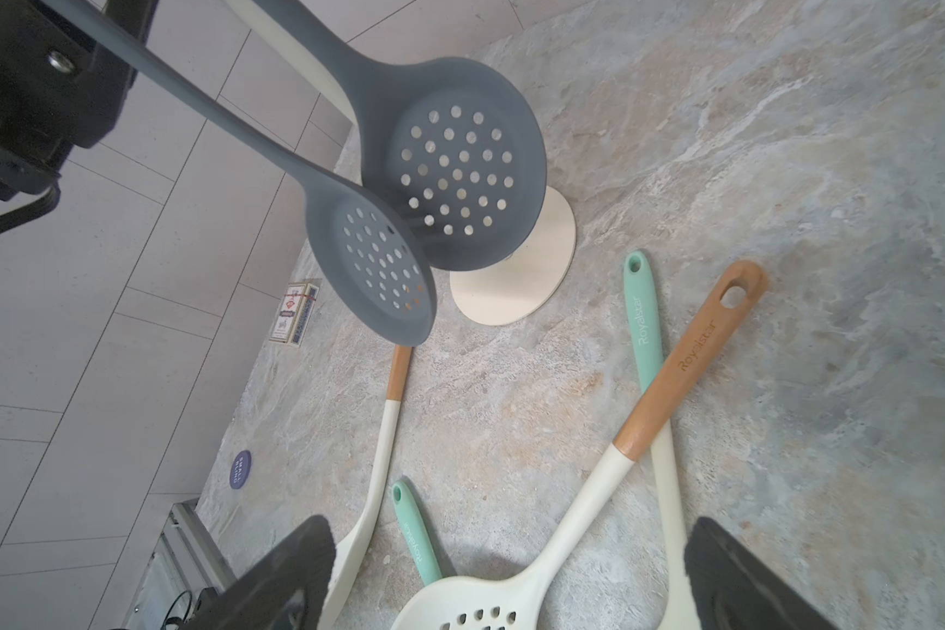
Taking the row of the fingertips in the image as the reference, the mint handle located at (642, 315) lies above it.
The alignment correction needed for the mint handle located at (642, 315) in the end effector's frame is 3.7 inches to the right and 1.0 inches down.
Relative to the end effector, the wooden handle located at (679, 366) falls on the right.
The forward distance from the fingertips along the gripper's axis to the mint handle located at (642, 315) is 6.8 inches.
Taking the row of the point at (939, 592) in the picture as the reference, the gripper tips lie above it.
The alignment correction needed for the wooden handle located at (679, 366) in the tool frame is 3.9 inches to the right and 1.2 inches down.
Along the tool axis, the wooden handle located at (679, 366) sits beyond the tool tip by 4.7 inches.
